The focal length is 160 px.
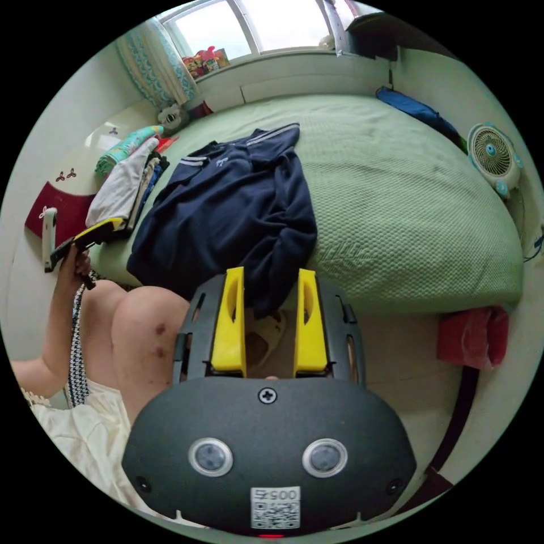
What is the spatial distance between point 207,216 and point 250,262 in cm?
14.1

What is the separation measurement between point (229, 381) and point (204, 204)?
0.323 m

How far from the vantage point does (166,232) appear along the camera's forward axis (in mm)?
304

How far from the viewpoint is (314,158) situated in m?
0.279

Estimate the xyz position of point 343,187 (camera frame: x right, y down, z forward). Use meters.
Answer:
(0.121, -0.154, 0.237)

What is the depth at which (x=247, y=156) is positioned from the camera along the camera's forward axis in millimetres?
339

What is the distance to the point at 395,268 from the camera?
18.7 cm

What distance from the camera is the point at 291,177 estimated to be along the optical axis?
0.830 ft

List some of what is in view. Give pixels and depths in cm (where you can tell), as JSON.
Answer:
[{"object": "red bag", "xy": [470, 334]}, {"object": "t-shirt", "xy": [226, 209], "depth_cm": 27.2}]

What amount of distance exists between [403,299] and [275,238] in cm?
21.8

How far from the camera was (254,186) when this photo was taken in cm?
27.7

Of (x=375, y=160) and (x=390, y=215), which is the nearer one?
(x=390, y=215)

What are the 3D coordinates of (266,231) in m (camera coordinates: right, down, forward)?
(-0.011, -0.068, 0.236)

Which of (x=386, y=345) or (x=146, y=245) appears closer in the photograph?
(x=146, y=245)

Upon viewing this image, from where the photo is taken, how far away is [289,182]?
0.250 m

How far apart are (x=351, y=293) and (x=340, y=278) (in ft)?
0.093

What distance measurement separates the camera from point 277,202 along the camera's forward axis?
0.243 m
